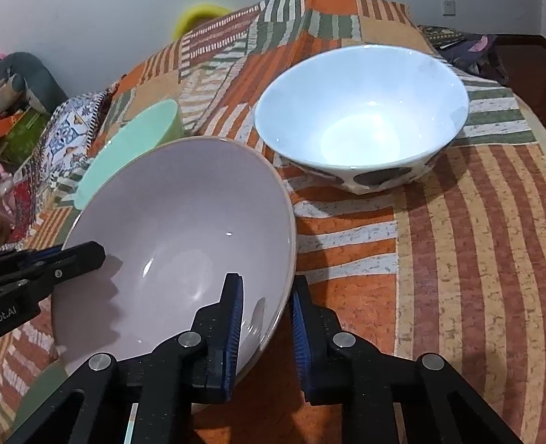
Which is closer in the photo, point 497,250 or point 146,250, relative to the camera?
point 497,250

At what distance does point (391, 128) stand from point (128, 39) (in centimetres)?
144.9

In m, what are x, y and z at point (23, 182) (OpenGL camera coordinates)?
(-0.784, 0.121, -0.669)

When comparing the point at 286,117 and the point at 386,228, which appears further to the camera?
the point at 286,117

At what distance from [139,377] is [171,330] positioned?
102mm

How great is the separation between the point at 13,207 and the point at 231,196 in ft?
3.42

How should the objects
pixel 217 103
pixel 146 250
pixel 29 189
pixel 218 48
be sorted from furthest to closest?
pixel 29 189, pixel 218 48, pixel 217 103, pixel 146 250

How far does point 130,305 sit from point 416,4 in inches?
64.58

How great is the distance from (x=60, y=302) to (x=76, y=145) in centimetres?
62.0

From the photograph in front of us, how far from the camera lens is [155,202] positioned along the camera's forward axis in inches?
7.21

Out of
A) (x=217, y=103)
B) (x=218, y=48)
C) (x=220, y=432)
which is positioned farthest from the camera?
(x=218, y=48)

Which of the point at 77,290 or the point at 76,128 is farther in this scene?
the point at 76,128

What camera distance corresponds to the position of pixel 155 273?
0.18 metres

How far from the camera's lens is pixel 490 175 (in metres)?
0.15

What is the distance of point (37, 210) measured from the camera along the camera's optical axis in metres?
0.61

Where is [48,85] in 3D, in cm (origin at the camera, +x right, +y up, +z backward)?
(-118.0, 71.5, -108.3)

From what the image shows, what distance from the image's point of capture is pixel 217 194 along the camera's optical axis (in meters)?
0.17

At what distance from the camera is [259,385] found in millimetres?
127

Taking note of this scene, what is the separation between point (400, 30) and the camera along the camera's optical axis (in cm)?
39.6

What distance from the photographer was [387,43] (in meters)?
0.36

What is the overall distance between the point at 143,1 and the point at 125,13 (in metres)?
0.11

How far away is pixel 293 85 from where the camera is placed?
0.692ft

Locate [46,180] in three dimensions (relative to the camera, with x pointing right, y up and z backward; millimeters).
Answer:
(-579, 104, -578)
